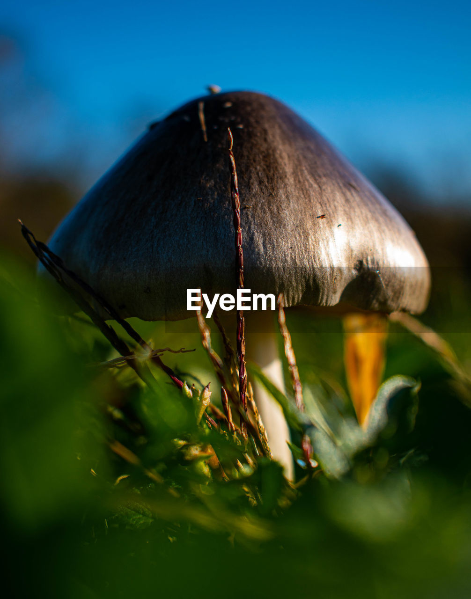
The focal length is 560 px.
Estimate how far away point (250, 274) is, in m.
0.073
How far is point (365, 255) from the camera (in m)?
0.081
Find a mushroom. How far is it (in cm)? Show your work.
Location: (280, 226)
Edge pixels: (85, 196), (426, 262)
Span in the image = √((426 - 85)² + (262 - 196)²) = 347 px
Physical span ≈ 5.0 cm
Depth = focal length × physical span / span in the image = 560 × 5.0 / 347 = 8.1 cm
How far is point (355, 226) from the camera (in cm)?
8.1
